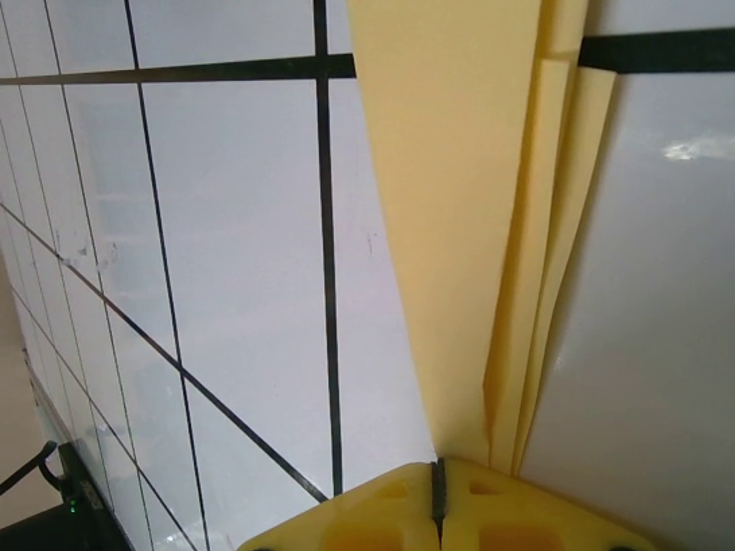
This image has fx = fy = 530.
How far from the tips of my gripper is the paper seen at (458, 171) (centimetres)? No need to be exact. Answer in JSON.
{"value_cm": 6}
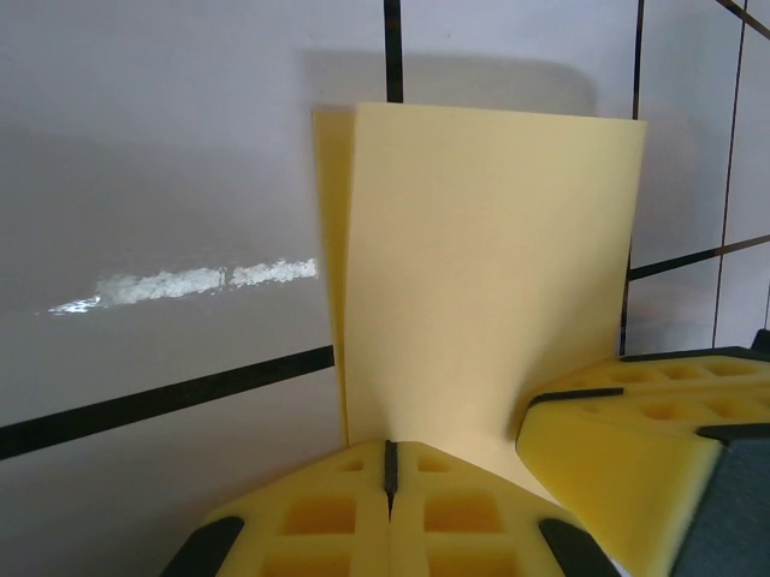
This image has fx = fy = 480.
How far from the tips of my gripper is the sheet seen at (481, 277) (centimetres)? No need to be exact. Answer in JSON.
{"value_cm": 4}
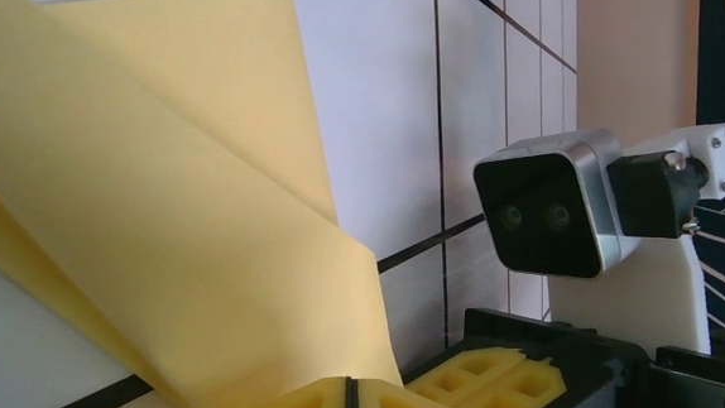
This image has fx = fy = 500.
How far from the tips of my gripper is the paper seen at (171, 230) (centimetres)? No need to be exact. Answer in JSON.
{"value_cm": 5}
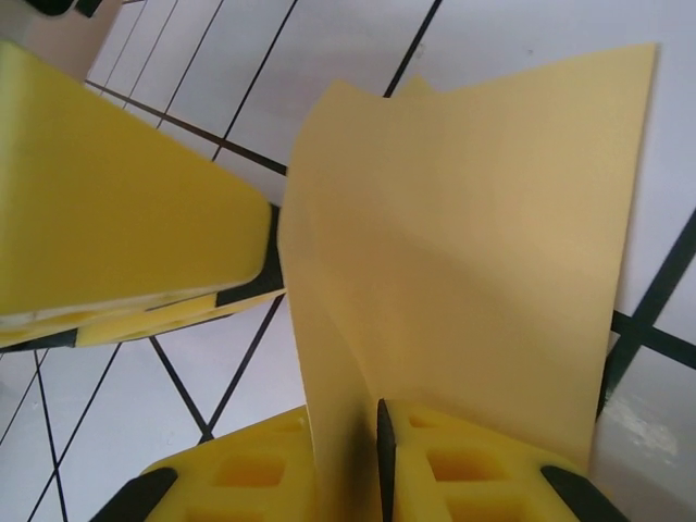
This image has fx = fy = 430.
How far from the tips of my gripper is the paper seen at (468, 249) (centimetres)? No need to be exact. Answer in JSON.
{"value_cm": 5}
